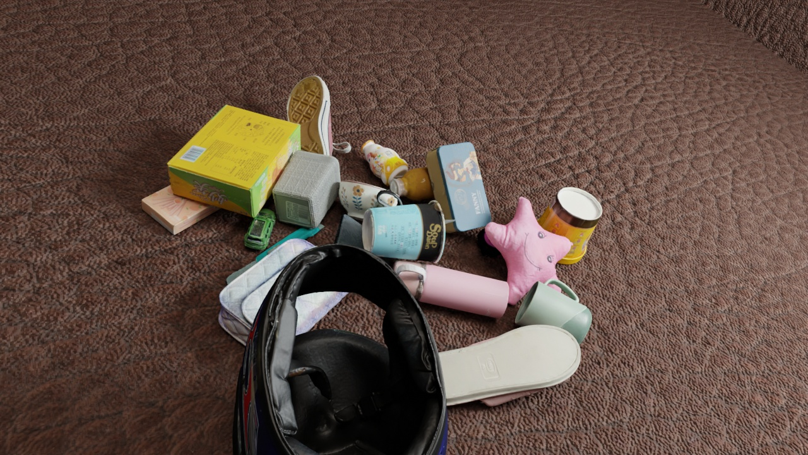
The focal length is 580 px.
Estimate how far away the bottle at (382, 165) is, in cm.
118.9
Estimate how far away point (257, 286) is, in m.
0.857
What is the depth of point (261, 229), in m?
0.990
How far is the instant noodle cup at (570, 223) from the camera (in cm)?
114.7
